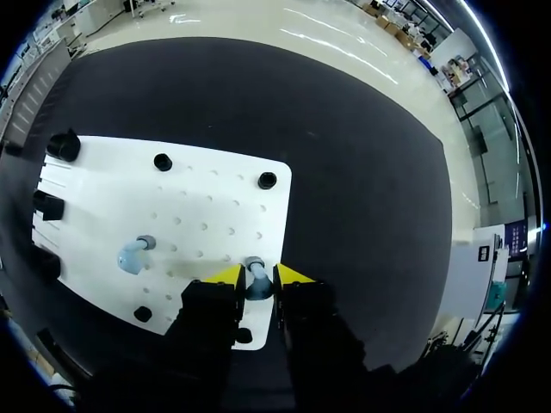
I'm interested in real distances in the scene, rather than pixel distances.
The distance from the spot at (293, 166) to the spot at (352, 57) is 9.6 in.
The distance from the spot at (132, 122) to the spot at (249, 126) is 4.5 in.
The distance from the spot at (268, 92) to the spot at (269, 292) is 6.8 in.
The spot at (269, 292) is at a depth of 3.5 in.
